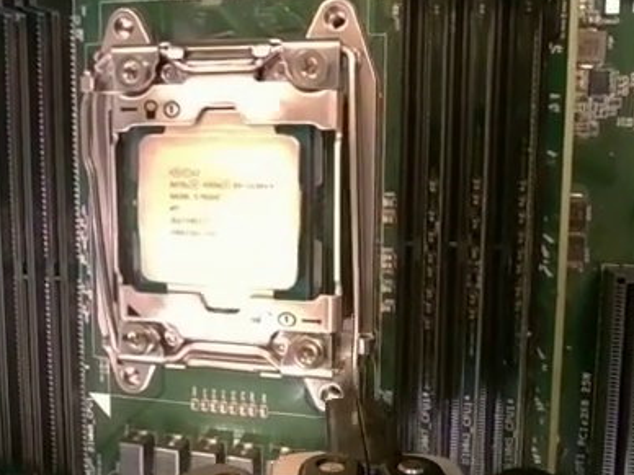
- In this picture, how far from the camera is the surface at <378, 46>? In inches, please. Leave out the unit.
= 6.0
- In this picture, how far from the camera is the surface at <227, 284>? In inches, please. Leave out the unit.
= 6.3
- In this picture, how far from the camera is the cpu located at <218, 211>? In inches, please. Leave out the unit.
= 6.2
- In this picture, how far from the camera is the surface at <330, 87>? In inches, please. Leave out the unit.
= 5.9
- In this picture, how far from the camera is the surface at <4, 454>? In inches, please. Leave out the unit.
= 7.4
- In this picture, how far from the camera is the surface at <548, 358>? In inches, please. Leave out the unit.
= 6.0
